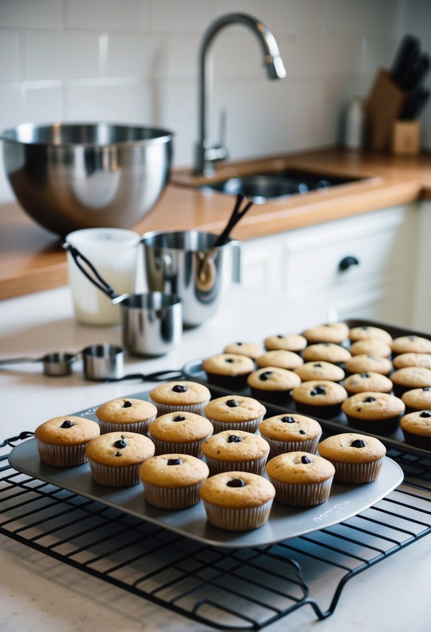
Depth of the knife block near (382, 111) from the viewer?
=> 288.0 centimetres or so.
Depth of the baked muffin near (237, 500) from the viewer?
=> 107.9 centimetres or so.
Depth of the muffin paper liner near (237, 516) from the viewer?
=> 107.8 centimetres or so.
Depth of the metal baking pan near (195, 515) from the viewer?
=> 111.9 centimetres or so.
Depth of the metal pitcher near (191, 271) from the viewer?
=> 159.8 centimetres or so.
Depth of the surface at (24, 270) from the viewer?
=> 171.3 centimetres or so.
